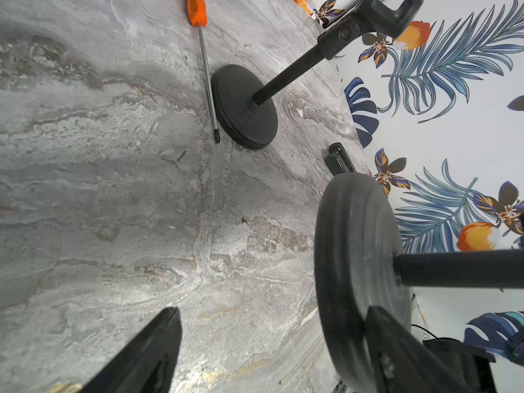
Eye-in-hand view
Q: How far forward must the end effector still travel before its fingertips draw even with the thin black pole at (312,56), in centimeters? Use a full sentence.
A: Moving straight along its axis, the tool tip reaches the level of the thin black pole at (312,56) after 23.0 cm.
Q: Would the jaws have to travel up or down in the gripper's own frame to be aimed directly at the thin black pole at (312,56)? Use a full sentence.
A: In the end effector's frame, pointing straight at the thin black pole at (312,56) requires the gripper to move up.
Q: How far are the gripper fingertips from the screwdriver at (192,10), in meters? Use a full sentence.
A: Measured from the fingertips, the screwdriver at (192,10) is 0.342 m away.
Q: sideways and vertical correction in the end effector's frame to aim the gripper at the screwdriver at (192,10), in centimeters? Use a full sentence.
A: The in-plane displacement from the gripper axis to the screwdriver at (192,10) amounts to 10.3 cm left and 13.4 cm up.
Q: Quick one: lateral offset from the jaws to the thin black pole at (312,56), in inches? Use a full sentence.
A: The TCP must translate sideways to align with the thin black pole at (312,56), by 1.6 in right.
